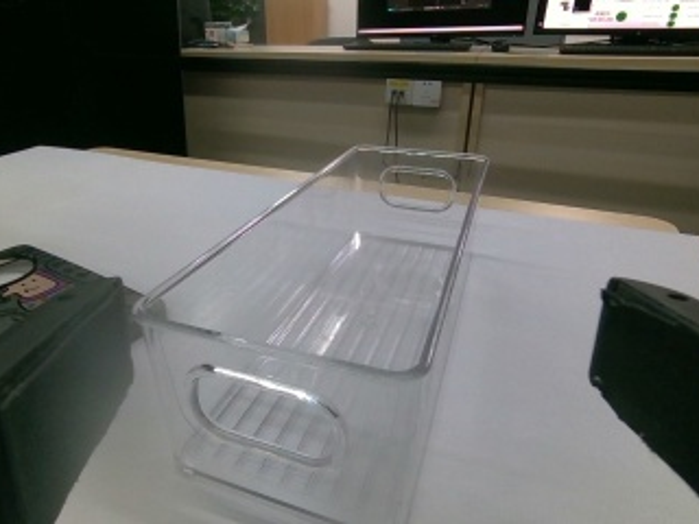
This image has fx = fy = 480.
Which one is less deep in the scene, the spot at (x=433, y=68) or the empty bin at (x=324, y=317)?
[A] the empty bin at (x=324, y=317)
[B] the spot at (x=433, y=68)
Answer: [A] the empty bin at (x=324, y=317)
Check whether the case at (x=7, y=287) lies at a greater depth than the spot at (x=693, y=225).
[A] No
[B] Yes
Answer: [A] No
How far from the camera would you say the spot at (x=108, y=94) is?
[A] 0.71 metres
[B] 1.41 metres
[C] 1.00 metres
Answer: [B] 1.41 metres
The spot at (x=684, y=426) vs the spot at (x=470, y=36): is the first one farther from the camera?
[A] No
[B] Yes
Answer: [A] No
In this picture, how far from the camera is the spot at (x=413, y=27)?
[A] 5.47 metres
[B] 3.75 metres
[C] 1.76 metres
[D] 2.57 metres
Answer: [C] 1.76 metres
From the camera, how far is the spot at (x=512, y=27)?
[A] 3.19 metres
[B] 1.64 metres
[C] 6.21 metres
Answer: [B] 1.64 metres
